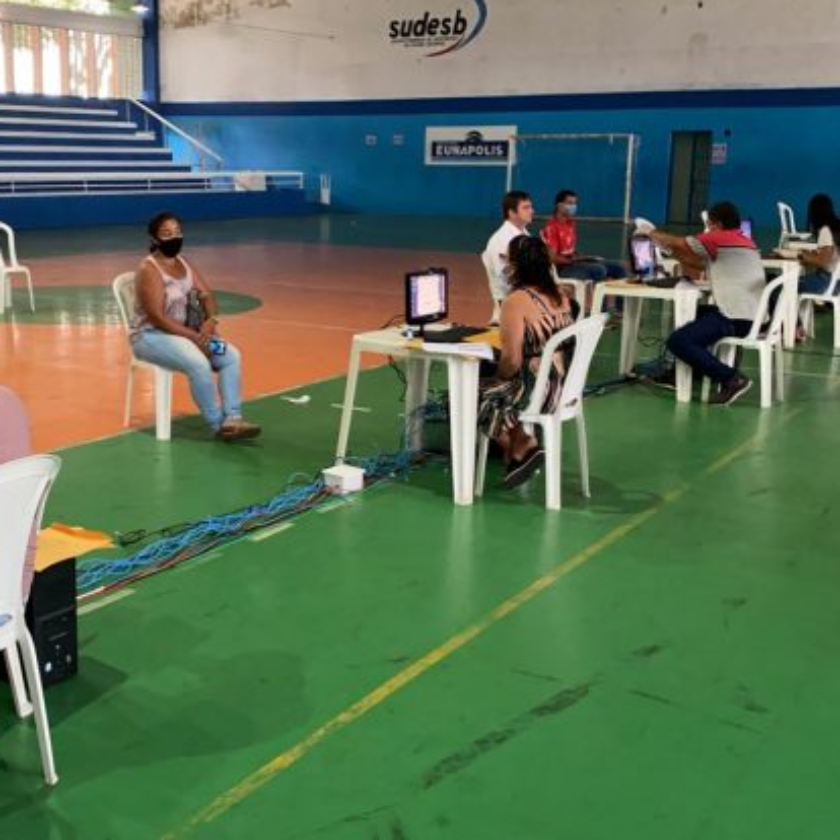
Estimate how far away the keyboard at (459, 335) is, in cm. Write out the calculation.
Endpoints: (421, 332), (487, 332)
True size ≈ 33.3 cm
Size in the image = 487 - 421 = 66 px
Focal length ≈ 1160 px
Distance from the camera = focal length × true size / size in the image = 1160 × 33.3 / 66 = 585.3 cm
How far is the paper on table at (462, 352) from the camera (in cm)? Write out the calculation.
Endpoints: (422, 350), (494, 350)
True size ≈ 33.7 cm
Size in the image = 494 - 422 = 72 px
Distance from the camera = focal length × true size / size in the image = 1160 × 33.7 / 72 = 542.9 cm
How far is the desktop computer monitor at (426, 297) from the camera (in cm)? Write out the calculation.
Endpoints: (426, 268), (426, 325)
True size ≈ 30.6 cm
Size in the image = 325 - 268 = 57 px
Distance from the camera = focal length × true size / size in the image = 1160 × 30.6 / 57 = 622.7 cm
